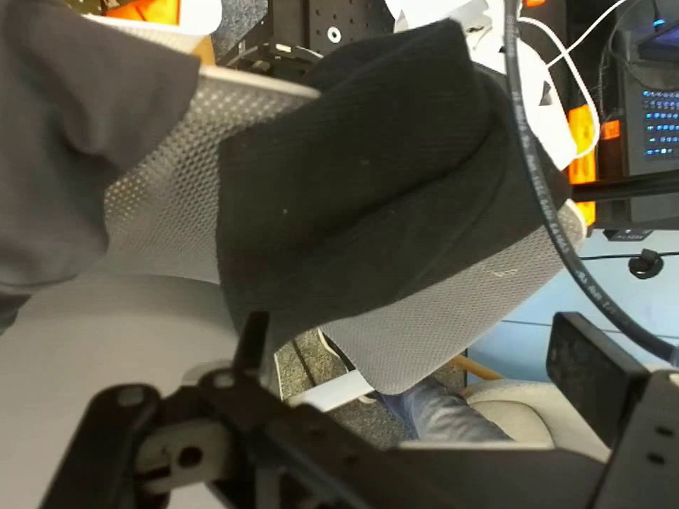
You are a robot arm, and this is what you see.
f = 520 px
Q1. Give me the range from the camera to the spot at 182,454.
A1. 11.0cm

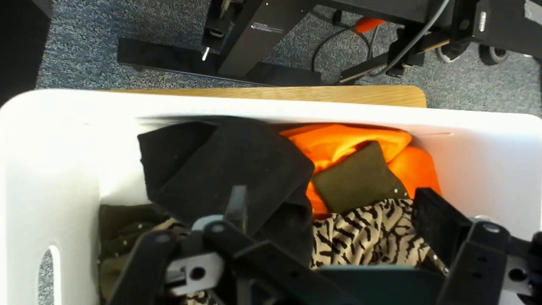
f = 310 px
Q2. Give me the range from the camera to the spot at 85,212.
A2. 24.9cm

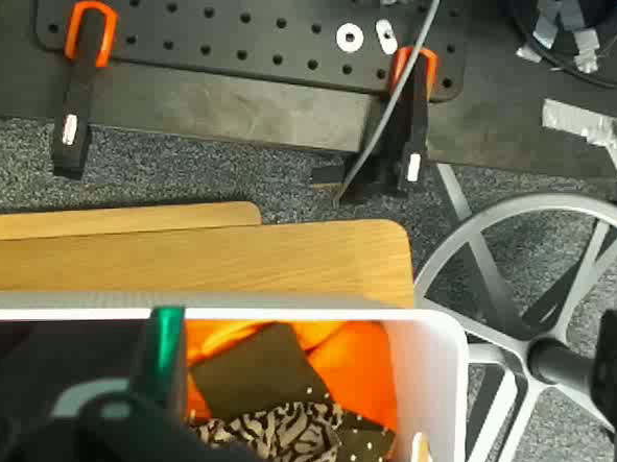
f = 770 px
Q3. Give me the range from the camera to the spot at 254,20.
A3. 53.2cm

